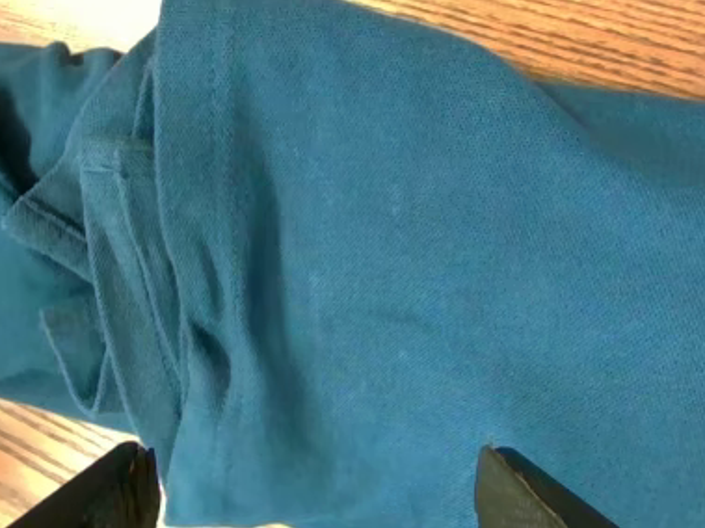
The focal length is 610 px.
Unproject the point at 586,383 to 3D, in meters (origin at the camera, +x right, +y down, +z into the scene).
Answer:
(0.070, 0.036, 0.186)

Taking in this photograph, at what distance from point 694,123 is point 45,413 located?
0.946ft

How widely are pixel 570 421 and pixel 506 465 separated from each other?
0.115 m

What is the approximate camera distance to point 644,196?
169mm

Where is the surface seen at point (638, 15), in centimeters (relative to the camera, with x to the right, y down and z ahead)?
(8.9, -7.7, 19.0)

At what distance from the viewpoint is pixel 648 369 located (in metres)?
0.181

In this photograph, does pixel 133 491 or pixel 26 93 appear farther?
pixel 26 93

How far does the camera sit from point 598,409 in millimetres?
187

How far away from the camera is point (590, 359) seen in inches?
7.23

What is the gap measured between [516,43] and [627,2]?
3.4 cm

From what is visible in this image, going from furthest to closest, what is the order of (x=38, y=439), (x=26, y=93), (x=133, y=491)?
(x=38, y=439)
(x=26, y=93)
(x=133, y=491)

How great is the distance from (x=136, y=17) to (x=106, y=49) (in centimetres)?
1.7

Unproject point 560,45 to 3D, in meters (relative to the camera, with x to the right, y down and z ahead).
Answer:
(0.067, -0.071, 0.197)

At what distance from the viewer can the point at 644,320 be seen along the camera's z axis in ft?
0.583

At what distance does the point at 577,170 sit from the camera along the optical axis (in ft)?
0.561

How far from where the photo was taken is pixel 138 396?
209 mm

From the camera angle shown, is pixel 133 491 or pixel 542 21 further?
pixel 542 21

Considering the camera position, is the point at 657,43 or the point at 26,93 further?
the point at 26,93

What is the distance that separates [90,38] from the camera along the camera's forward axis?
9.22 inches

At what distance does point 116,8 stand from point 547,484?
23.0cm

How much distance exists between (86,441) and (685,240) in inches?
10.16

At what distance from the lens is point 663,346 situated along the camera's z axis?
0.586ft

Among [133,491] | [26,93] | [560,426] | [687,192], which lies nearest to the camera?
[133,491]
